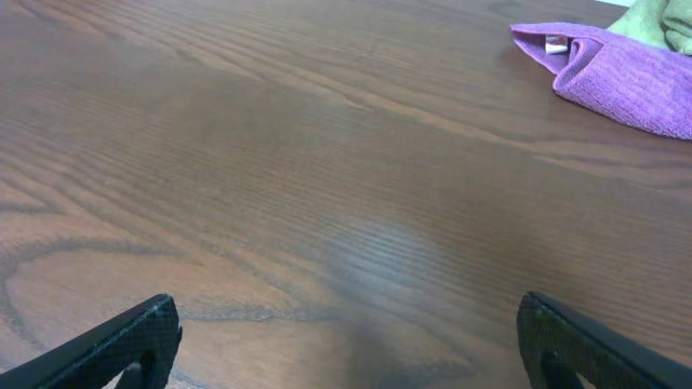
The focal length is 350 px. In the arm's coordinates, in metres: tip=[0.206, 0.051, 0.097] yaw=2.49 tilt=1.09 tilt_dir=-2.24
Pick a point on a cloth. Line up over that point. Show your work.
Cloth: at (623, 77)
Where the gripper would land: below the picture
Gap right in the picture ≈ 0.249 m
Gap up in the picture ≈ 0.241 m
Picture right, in the arm's axes = (cos(yaw), sin(yaw)) = (cos(2.49), sin(2.49)) = (-0.795, 0.606)
Picture up, in the arm's axes = (-sin(yaw), cos(yaw)) = (-0.606, -0.795)
Move = gap right * picture right + gap up * picture up = 0.249 * (-0.795, 0.606) + 0.241 * (-0.606, -0.795) = (-0.344, -0.041) m
New position = tip + move = (0.206, 0.051) + (-0.344, -0.041) = (-0.138, 0.010) m
Distance to move = sqrt((-0.344)^2 + (-0.041)^2) = 0.346 m
Lined up before moving (within 0.02 m)? 0.346 >= 0.02, so no
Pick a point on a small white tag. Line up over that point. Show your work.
Small white tag: at (556, 41)
Where the gripper would land: below the picture
Gap right in the picture ≈ 0.219 m
Gap up in the picture ≈ 0.314 m
Picture right, in the arm's axes = (cos(yaw), sin(yaw)) = (cos(2.49), sin(2.49)) = (-0.795, 0.606)
Picture up, in the arm's axes = (-sin(yaw), cos(yaw)) = (-0.606, -0.795)
Move = gap right * picture right + gap up * picture up = 0.219 * (-0.795, 0.606) + 0.314 * (-0.606, -0.795) = (-0.364, -0.117) m
New position = tip + move = (0.206, 0.051) + (-0.364, -0.117) = (-0.158, -0.066) m
Distance to move = sqrt((-0.364)^2 + (-0.117)^2) = 0.382 m
Lined up before moving (within 0.02 m)? 0.382 >= 0.02, so no
